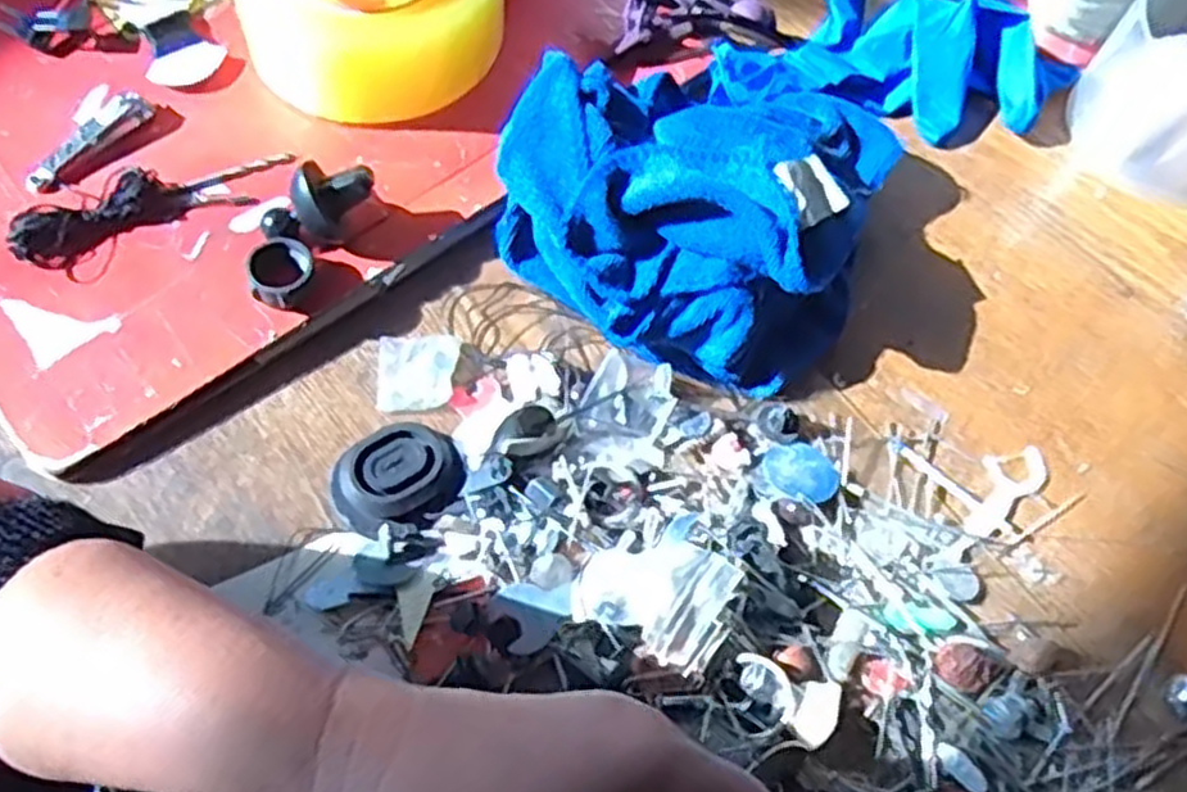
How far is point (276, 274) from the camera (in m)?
0.384
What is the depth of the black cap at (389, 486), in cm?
37.0
